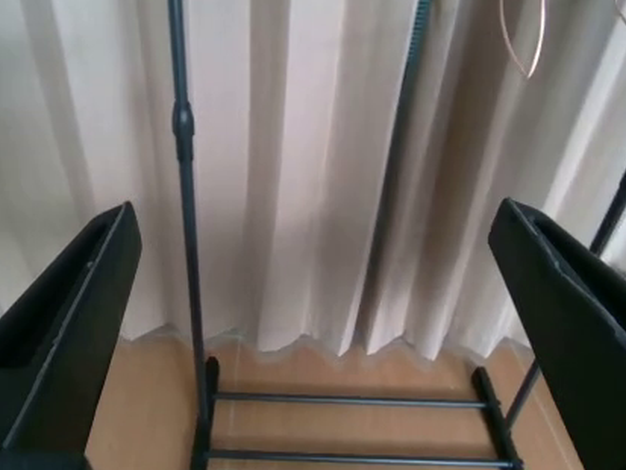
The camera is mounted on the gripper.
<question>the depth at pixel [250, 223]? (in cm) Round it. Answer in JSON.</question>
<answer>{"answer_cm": 120}</answer>
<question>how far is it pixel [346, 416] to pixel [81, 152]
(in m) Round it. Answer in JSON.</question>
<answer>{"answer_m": 0.91}</answer>
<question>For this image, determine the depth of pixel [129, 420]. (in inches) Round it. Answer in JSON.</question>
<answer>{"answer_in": 48}</answer>
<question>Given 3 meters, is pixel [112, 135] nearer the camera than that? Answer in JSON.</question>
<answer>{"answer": true}</answer>
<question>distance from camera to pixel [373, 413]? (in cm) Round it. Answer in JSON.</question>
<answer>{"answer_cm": 130}</answer>
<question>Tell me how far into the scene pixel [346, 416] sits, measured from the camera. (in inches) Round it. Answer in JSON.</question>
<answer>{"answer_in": 51}</answer>
